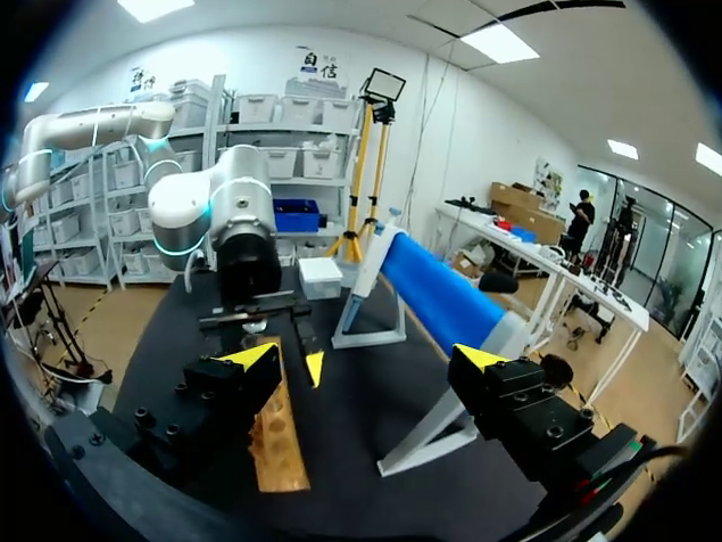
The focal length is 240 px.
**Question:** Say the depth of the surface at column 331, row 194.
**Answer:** 2.33 m

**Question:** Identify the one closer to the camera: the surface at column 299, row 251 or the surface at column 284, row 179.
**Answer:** the surface at column 284, row 179

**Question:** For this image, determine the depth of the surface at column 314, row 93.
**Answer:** 1.81 m

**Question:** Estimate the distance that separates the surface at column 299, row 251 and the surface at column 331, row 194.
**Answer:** 0.69 m

